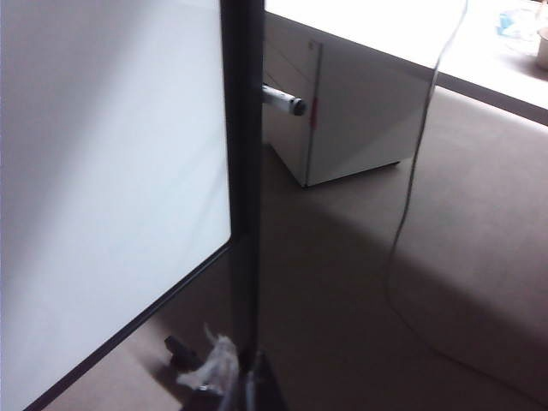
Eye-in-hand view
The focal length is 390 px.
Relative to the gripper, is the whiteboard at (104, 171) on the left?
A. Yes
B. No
A.
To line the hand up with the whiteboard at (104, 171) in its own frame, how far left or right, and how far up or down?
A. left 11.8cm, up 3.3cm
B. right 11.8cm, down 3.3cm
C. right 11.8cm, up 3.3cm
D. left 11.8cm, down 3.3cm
D.
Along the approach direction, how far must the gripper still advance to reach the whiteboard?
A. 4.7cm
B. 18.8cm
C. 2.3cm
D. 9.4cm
B.
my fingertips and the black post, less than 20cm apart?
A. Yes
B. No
B.
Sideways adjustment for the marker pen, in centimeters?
right 0.7cm
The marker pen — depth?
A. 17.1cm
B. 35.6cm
B.
